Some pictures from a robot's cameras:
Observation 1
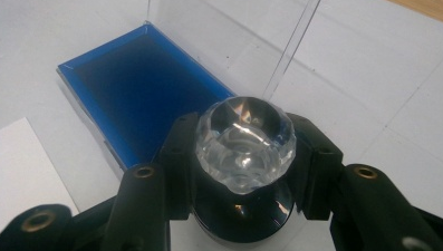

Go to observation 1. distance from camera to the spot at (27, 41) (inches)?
9.0 in
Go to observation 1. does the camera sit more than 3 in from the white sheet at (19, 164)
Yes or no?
yes
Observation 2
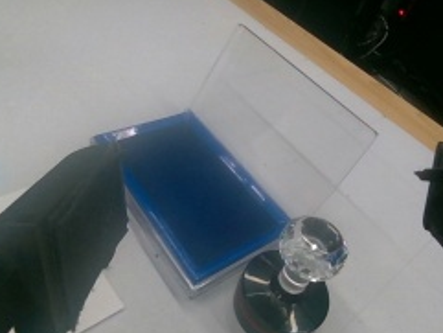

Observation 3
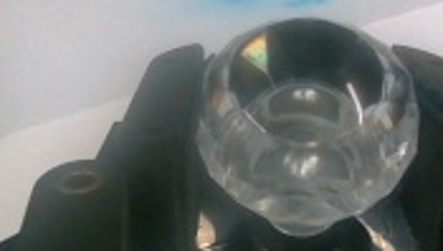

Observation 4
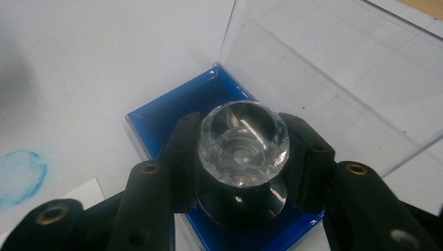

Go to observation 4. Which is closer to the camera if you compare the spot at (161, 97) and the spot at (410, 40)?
the spot at (161, 97)
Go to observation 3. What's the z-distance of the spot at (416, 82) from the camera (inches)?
3.4 in
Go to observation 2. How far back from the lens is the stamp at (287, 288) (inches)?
8.6 in
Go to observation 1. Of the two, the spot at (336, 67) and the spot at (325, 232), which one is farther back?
the spot at (336, 67)
